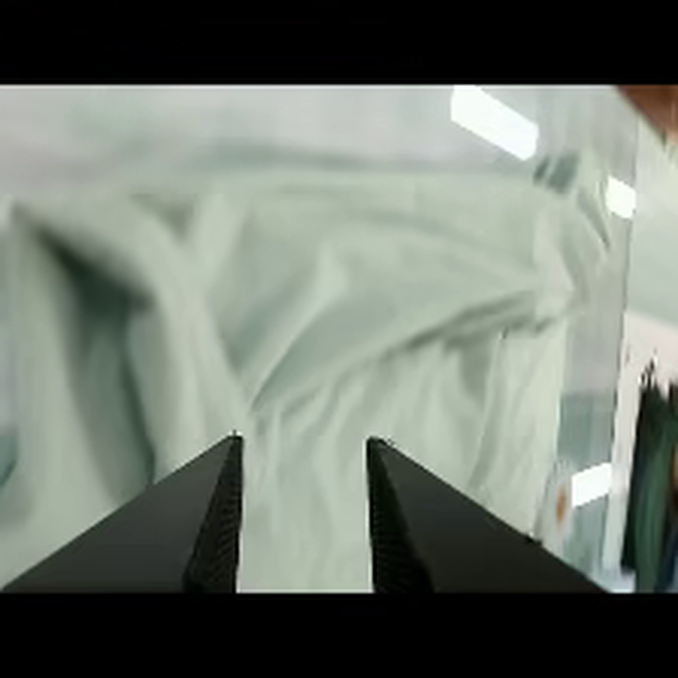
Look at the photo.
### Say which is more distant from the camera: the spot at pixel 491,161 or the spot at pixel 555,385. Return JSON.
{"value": "spot at pixel 555,385"}

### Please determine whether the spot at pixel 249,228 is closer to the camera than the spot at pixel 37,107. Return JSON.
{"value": false}

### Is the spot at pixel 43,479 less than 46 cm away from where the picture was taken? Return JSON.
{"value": true}

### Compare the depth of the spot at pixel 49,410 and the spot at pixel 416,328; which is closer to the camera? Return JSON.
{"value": "spot at pixel 49,410"}

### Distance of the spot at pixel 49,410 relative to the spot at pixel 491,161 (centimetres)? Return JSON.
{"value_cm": 42.8}

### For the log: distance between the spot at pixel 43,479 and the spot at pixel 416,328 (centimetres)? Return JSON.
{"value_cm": 29.0}

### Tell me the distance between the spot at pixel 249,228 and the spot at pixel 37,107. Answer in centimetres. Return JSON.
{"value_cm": 12.1}

